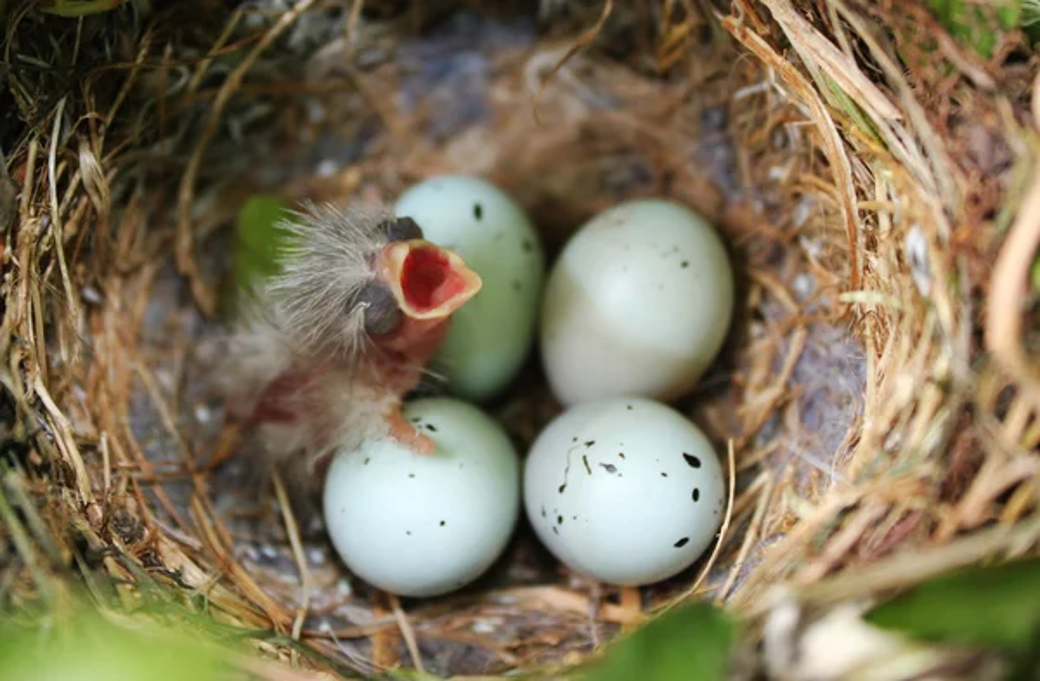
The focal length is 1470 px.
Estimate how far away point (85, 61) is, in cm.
10.3
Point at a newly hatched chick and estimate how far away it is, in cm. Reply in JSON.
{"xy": [342, 338], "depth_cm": 10.5}
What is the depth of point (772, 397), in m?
0.11
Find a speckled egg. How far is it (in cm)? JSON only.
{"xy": [500, 271], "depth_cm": 10.8}
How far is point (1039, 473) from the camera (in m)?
0.08
